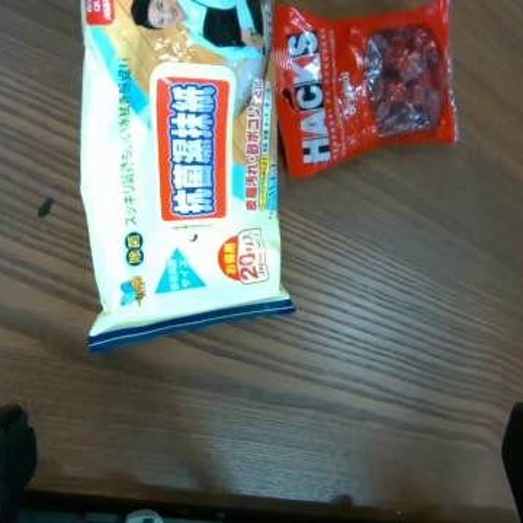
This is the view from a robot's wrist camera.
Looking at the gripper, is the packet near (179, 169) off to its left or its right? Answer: Left.
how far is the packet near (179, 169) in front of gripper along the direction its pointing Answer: 20.5 cm.
